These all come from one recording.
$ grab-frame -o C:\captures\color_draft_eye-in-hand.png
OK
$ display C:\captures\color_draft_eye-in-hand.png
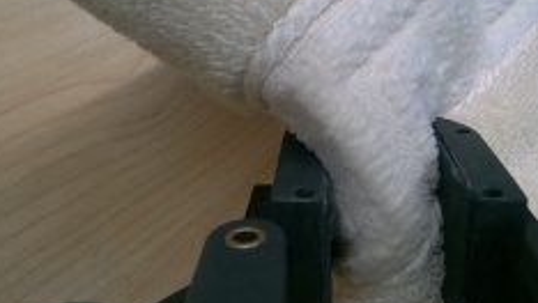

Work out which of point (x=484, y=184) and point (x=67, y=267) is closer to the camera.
Point (x=484, y=184)

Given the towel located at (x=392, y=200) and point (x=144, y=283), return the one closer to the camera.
The towel located at (x=392, y=200)

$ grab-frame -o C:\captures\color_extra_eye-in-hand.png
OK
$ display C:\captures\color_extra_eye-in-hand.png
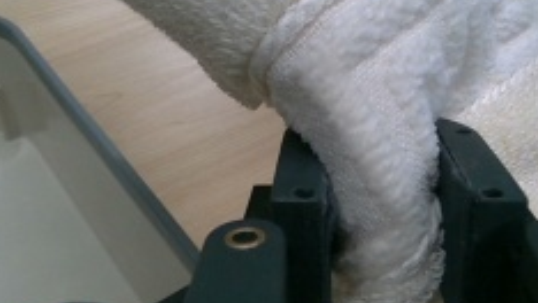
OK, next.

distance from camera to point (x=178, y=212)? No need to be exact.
Approx. 32 cm

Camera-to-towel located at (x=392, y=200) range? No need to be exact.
Approx. 8 cm

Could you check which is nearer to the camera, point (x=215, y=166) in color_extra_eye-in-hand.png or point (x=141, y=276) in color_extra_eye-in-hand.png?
Point (x=141, y=276) in color_extra_eye-in-hand.png

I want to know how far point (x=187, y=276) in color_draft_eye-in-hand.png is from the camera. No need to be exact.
Approx. 18 cm

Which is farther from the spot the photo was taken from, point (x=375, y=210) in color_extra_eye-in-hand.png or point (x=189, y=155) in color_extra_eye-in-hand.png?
Point (x=189, y=155) in color_extra_eye-in-hand.png

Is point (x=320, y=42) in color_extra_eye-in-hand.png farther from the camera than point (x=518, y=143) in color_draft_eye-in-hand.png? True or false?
False

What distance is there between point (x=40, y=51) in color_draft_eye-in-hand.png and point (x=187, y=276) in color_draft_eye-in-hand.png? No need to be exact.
Approx. 12 cm

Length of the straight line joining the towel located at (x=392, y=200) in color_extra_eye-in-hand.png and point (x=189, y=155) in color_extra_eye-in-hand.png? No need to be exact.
Approx. 28 cm

